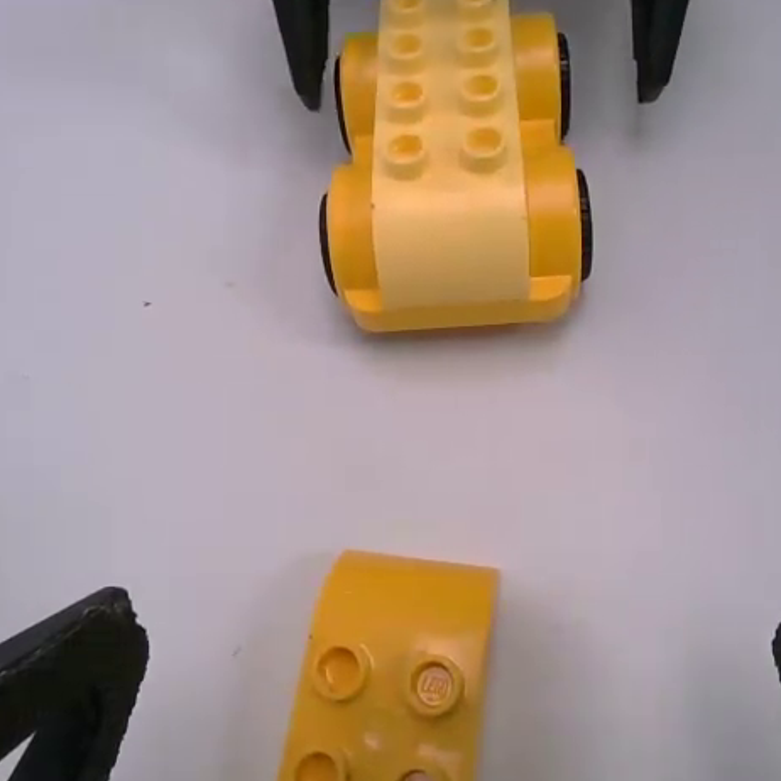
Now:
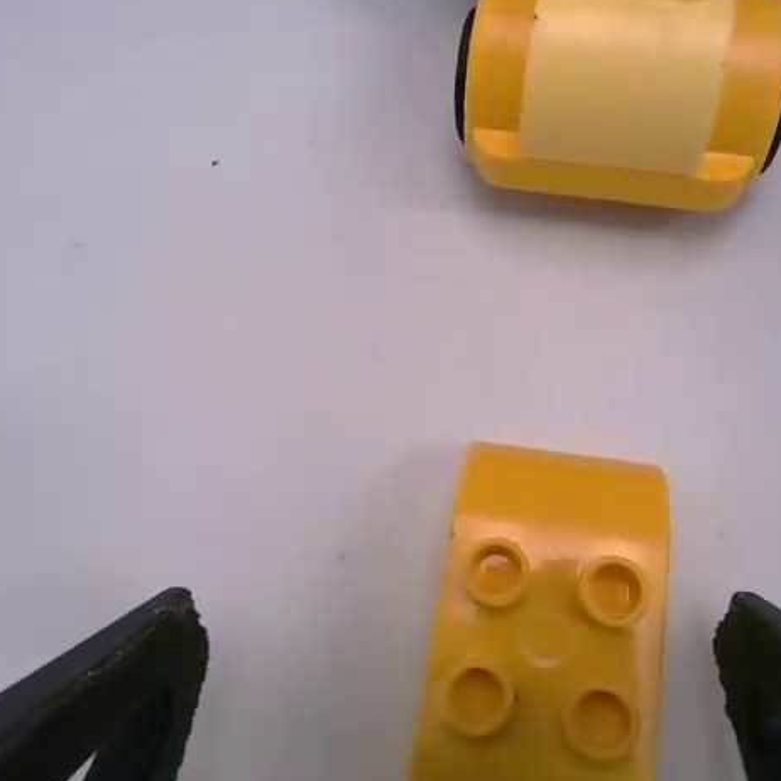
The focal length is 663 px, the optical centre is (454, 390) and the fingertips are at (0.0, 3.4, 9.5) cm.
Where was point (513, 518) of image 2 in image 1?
[360, 621]
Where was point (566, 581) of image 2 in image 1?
[396, 675]
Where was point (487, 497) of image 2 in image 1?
[341, 604]
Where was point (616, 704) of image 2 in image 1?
[432, 779]
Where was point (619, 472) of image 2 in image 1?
[452, 577]
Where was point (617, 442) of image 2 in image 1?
[473, 543]
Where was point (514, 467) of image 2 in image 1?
[366, 576]
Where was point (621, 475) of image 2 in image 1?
[453, 580]
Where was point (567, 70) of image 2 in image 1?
[405, 240]
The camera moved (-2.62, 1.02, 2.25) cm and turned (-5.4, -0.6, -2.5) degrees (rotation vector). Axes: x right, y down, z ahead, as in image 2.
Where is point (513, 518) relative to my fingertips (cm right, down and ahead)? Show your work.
Same point in image 1: (360, 621)
Lens distortion: small
Without the rotation = (360, 621) rotated by (5.4, 0.6, 2.5) degrees = (361, 549)
Disparity in x = 361 − 513 = -152 px
Pixels from centre = 361 − 454 = -93 px
Depth = (focal length × move right − pixels from centre × move ahead) / disparity = (663 × (-2.62) − (-93) × 2.25) / (-152) = (-1737.06 − (-209.25)) / (-152) = -1527.81 / (-152) = 10.1 cm
Right of the camera = (x − centre x) × depth / focal length = (513 − 454) × 10.1 / 663 = 0.9 cm
Down from the camera = (y − centre y) × depth / focal length = (518 − 390) × 10.1 / 663 = 1.9 cm
Offset = (right, down, depth) − fingertips = (0.9, 1.9, 10.1) − (0.0, 3.4, 9.5) = (0.9, -1.5, 0.6) cm
Between the fingers? maybe
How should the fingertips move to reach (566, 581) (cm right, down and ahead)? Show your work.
Same point in image 1: (396, 675)
Lens distortion: small
Without the rotation = (396, 675) rotated by (5.4, 0.6, 2.5) degrees = (394, 601)
Disparity in x = 394 − 566 = -172 px
Pixels from centre = 394 − 454 = -60 px
Depth = (focal length × move right − pixels from centre × move ahead) / disparity = (663 × (-2.62) − (-60) × 2.25) / (-172) = (-1737.06 − (-135)) / (-172) = -1602.06 / (-172) = 9.3 cm
Right of the camera = (x − centre x) × depth / focal length = (566 − 454) × 9.3 / 663 = 1.6 cm
Down from the camera = (y − centre y) × depth / focal length = (581 − 390) × 9.3 / 663 = 2.7 cm
Offset = (right, down, depth) − fingertips = (1.6, 2.7, 9.3) − (0.0, 3.4, 9.5) = (1.6, -0.7, -0.2) cm
Between the fingers? yes
